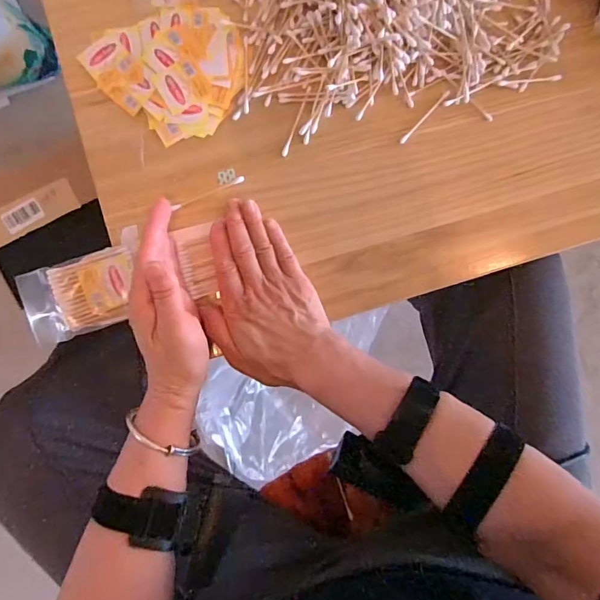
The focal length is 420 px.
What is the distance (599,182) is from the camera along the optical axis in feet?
1.511

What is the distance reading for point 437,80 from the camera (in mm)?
405

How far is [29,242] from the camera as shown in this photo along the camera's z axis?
0.617 m

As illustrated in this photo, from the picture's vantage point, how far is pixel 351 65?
1.258 feet

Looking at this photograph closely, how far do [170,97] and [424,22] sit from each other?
0.820 feet

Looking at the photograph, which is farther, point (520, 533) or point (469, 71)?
point (469, 71)

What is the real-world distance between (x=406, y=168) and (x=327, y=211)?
9.5 centimetres

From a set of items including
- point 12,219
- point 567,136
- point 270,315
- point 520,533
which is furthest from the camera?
point 12,219

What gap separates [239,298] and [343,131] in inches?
7.53

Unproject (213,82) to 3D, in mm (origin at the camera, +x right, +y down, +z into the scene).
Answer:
(-81, -204, 367)

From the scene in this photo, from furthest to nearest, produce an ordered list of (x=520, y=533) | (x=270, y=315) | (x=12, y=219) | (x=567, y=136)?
(x=12, y=219), (x=567, y=136), (x=270, y=315), (x=520, y=533)

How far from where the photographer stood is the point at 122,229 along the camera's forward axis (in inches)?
15.08

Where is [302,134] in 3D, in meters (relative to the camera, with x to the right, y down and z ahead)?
(0.001, -0.163, 0.392)

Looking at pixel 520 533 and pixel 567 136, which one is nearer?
pixel 520 533

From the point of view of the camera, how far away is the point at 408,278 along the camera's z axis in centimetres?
43.7

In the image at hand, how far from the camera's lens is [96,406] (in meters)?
0.484

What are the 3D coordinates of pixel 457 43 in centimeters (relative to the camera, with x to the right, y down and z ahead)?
(15.6, -25.7, 39.3)

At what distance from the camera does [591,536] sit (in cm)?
28.9

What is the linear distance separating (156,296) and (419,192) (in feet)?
0.907

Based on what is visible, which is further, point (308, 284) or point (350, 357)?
point (308, 284)

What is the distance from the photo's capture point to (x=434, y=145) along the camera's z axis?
1.366ft

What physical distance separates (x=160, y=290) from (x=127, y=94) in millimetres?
200

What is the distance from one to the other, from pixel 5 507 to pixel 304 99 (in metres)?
0.506
